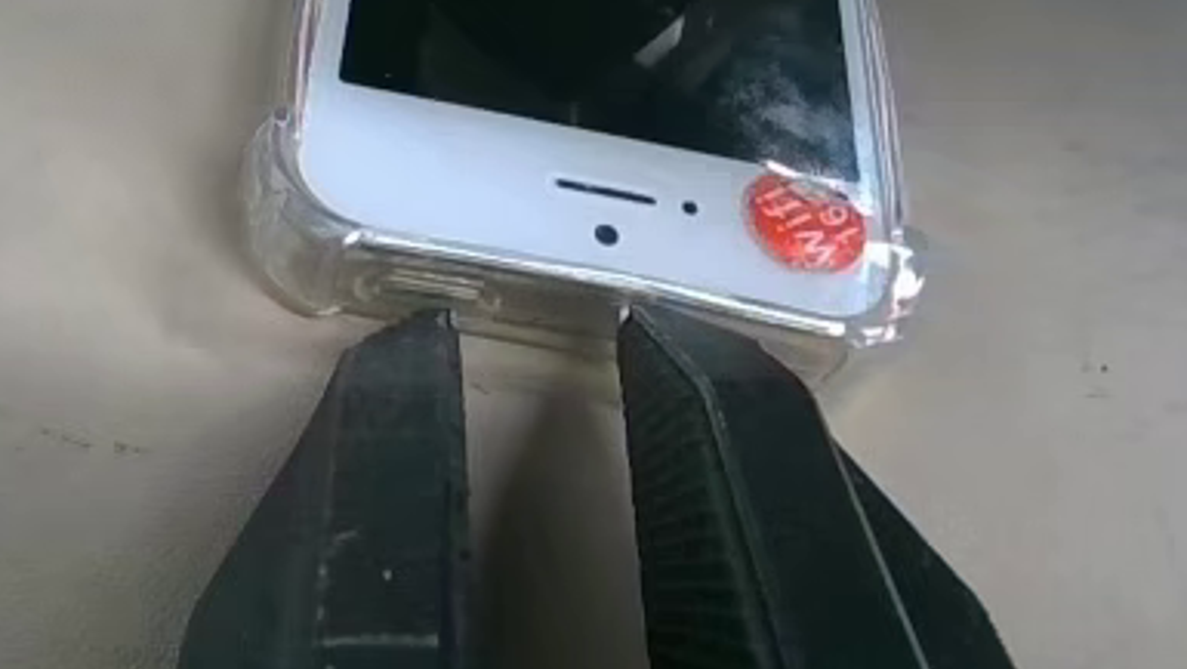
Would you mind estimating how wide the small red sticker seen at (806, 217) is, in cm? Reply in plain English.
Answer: To grasp the small red sticker seen at (806, 217), the gripper must open about 1.1 cm.
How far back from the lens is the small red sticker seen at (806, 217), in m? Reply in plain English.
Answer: Along the camera's viewing axis, the small red sticker seen at (806, 217) is 0.107 m out.
